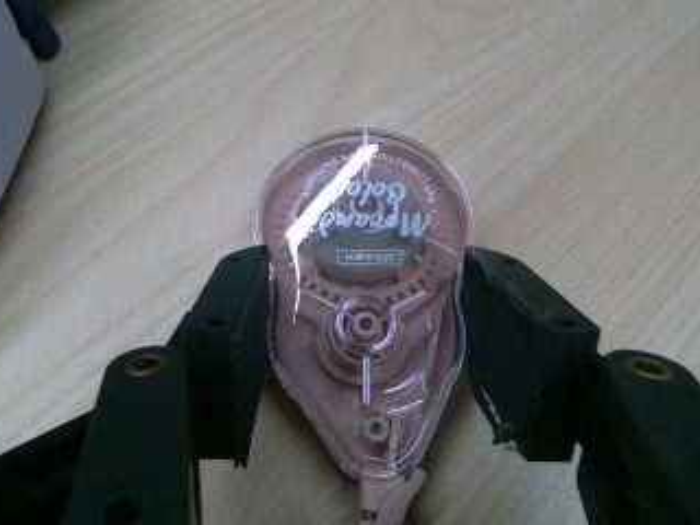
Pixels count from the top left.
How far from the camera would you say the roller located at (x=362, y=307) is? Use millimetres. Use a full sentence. The roller located at (x=362, y=307) lies at roughly 91 millimetres from the camera.
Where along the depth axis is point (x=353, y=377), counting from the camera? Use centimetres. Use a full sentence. From the lens, point (x=353, y=377) is about 8.6 centimetres away.
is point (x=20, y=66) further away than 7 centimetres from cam yep
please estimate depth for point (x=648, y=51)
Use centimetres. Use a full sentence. Point (x=648, y=51) is at a depth of 16.2 centimetres.
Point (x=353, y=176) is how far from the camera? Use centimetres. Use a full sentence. In camera coordinates, point (x=353, y=176) has a depth of 10.3 centimetres.
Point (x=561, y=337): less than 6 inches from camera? yep
